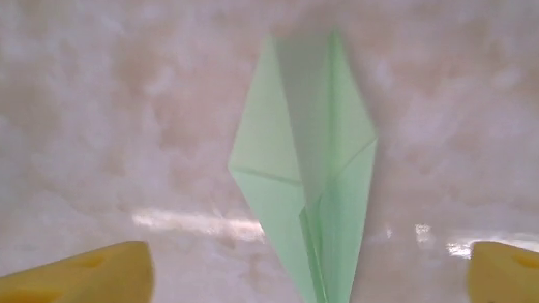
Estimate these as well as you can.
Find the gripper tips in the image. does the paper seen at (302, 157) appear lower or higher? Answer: Higher
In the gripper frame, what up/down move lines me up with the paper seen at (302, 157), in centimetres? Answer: Down by 7.2 cm
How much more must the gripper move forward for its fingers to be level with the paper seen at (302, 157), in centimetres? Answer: 15.5 cm
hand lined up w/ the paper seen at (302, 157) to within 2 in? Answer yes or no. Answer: No
